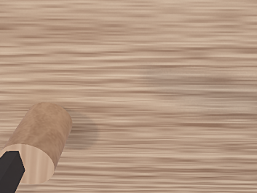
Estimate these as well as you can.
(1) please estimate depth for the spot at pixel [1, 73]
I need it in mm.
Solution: 205
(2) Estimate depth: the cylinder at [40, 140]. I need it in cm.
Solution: 18.2
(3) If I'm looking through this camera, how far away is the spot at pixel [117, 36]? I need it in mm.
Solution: 184
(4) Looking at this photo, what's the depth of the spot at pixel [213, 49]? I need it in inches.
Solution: 7.2
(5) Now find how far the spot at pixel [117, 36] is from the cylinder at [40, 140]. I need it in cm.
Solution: 8.0
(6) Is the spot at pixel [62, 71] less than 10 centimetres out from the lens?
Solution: No
